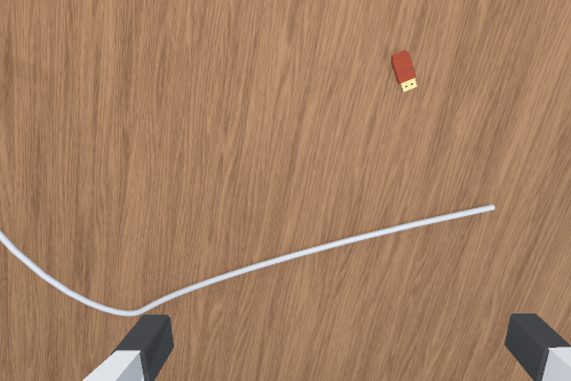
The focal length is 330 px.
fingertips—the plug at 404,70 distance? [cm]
28.4cm.
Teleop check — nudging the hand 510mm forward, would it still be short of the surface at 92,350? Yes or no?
No.
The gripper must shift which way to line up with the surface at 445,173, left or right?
Right.
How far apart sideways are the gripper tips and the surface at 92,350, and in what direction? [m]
0.281m left.
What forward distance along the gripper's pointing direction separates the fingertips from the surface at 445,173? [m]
0.255m.
